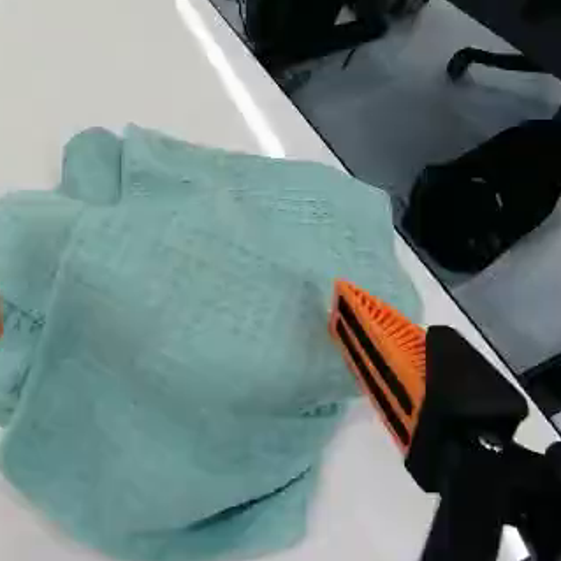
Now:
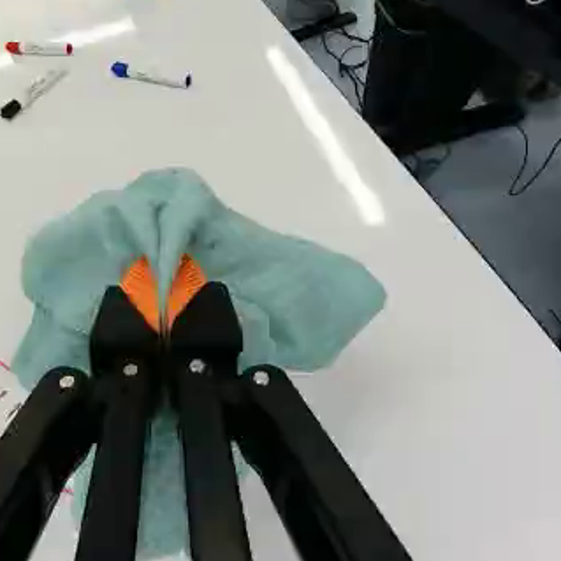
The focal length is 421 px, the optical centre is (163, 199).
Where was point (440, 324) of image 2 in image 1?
[189, 94]
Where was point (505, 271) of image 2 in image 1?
[362, 166]
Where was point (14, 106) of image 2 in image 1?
out of view
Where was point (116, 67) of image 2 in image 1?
out of view
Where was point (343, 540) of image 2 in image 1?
on the gripper
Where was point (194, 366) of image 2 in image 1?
moved
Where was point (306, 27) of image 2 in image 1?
out of view
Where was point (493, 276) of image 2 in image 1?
[246, 54]
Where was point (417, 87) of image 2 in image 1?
out of view
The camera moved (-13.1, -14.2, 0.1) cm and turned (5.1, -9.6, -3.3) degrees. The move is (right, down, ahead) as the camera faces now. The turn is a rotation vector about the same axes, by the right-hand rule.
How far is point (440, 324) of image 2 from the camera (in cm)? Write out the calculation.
Same point in image 1: (189, 94)
Lens distortion: small
Without the rotation = (189, 94) rotated by (-5.1, 9.6, 3.3) degrees = (265, 135)
Disparity in y = 135 − 324 = -189 px
Pixels from centre = 135 − 199 = -64 px
Depth = (focal length × move down − pixels from centre × move ahead) ÷ disparity = (421 × (-14.2) − (-64) × 0.1) ÷ (-189) = (-5978.2 − (-6.4)) ÷ (-189) = -5971.8 ÷ (-189) = 31.6 cm
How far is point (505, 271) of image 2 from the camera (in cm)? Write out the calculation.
Same point in image 1: (362, 166)
Lens distortion: small
Without the rotation = (362, 166) rotated by (-5.1, 9.6, 3.3) degrees = (457, 217)
Disparity in y = 217 − 271 = -54 px
Pixels from centre = 217 − 199 = 18 px
Depth = (focal length × move down − pixels from centre × move ahead) ÷ disparity = (421 × (-14.2) − 18 × 0.1) ÷ (-54) = (-5978.2 − 1.8) ÷ (-54) = -5980 ÷ (-54) = 110.7 cm
